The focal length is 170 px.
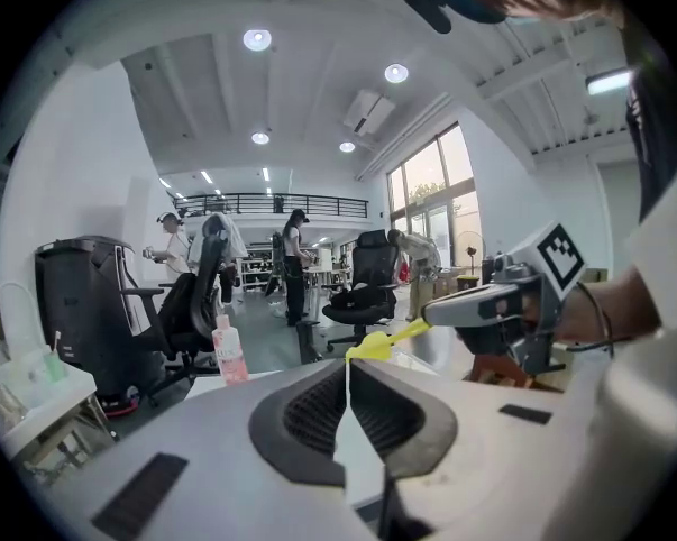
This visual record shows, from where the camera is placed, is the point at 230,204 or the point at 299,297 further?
the point at 230,204

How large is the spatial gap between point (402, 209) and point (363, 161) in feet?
8.228

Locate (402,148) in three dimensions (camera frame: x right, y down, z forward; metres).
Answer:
(1.957, -3.802, 4.359)

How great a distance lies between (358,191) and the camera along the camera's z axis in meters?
6.373

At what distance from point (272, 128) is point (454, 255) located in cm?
621.0

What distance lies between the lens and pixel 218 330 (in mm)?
344

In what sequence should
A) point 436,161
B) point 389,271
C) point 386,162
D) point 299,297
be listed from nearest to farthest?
point 389,271, point 299,297, point 436,161, point 386,162

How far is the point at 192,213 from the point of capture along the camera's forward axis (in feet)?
15.889

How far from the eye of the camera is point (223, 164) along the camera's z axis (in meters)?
4.497

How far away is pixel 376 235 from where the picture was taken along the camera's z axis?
1614mm

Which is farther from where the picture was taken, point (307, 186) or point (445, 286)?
point (307, 186)

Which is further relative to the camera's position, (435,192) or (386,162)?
(386,162)

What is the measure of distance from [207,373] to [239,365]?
1025mm

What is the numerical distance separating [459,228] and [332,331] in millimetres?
3558

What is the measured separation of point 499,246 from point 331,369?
358.8 cm

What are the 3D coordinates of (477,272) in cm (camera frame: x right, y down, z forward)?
(284.7, 2.8, 284.1)

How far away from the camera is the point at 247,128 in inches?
151.33

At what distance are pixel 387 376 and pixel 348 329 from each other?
2.117 meters

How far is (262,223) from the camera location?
211.97 inches

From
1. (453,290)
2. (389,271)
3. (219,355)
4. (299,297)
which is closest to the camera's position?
(219,355)

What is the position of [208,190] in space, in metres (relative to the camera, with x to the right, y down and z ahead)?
(-4.774, -2.942, 4.966)

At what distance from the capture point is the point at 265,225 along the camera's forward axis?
541.9cm

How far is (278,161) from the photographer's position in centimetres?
501.0
